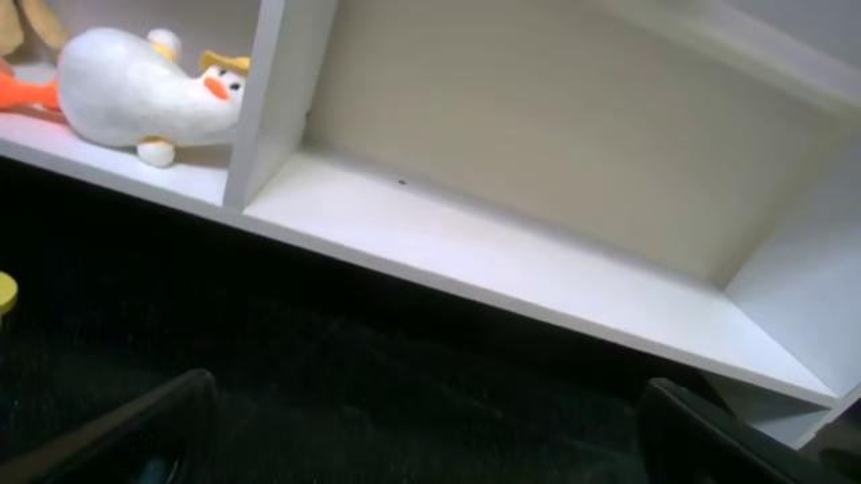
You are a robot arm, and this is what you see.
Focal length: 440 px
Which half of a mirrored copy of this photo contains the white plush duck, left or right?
right
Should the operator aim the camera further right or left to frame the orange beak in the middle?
left
